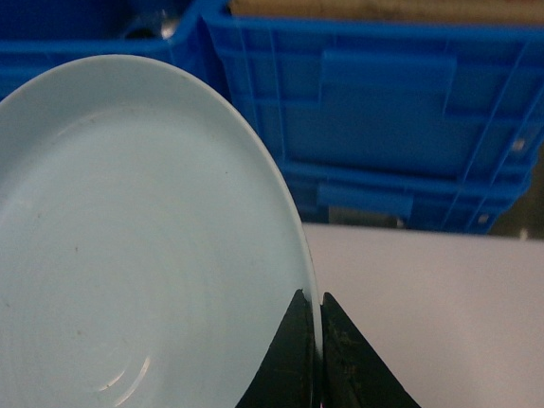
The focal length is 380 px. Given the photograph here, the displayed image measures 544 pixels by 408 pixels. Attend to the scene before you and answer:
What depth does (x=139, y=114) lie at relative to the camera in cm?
13.8

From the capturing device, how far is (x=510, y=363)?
31.7 cm

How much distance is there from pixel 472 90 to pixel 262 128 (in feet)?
0.63

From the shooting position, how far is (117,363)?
0.12 m

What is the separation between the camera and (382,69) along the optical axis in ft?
0.97

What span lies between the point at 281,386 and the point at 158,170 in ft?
0.30

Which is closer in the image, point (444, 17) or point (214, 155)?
point (214, 155)

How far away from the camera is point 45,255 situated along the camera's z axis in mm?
146

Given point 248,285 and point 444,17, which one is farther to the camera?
point 444,17

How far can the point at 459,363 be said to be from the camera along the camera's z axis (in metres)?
0.32

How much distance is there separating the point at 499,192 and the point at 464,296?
10.9cm

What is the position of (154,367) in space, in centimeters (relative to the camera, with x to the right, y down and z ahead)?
(-3.7, 5.2, 11.9)

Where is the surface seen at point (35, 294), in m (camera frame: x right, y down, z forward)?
(-0.089, 0.034, 0.143)

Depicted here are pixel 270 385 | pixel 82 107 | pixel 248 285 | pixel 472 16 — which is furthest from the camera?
pixel 472 16

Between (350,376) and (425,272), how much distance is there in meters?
0.34

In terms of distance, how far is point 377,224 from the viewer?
450mm

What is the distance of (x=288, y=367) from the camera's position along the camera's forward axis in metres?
0.07

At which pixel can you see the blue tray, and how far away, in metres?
(385, 125), 0.350 metres
